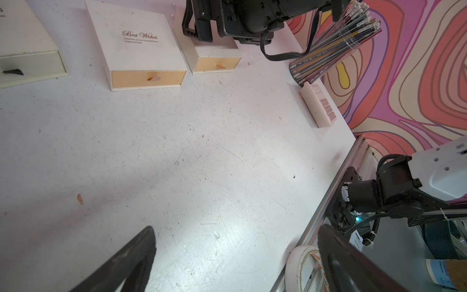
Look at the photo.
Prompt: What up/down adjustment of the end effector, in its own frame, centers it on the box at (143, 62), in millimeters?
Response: Go 81 millimeters up.

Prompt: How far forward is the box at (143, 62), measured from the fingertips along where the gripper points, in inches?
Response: Around 6.1 inches forward.

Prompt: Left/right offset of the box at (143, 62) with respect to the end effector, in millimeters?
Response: My estimate is 110 millimeters left.

